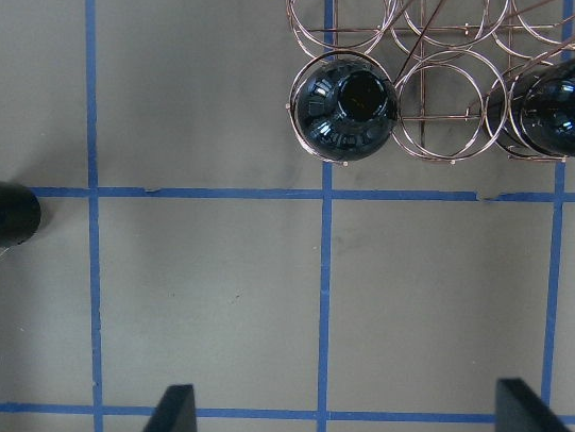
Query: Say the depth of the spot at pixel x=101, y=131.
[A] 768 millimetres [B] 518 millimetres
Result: B
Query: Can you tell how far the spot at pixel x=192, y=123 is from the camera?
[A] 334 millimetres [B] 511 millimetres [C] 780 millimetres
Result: B
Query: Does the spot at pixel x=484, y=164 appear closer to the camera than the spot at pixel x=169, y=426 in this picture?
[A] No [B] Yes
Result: A
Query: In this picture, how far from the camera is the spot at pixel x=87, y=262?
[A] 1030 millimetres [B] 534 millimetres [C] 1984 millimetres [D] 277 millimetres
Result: B
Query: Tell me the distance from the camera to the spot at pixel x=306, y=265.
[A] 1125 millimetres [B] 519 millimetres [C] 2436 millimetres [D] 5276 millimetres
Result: B
